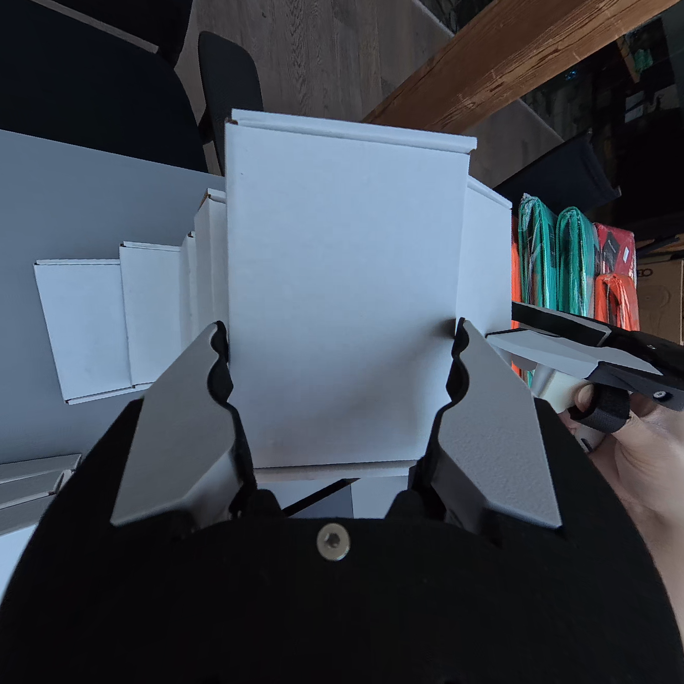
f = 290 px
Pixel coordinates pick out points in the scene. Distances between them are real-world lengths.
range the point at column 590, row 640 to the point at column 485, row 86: 1.125 meters
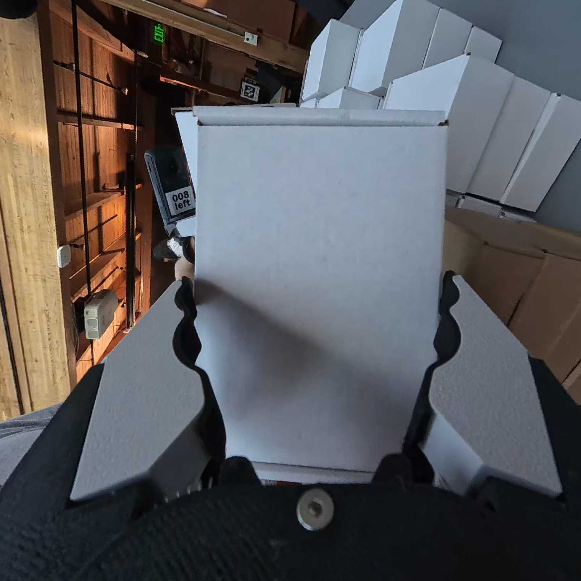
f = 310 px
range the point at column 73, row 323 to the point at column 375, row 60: 5.156 meters
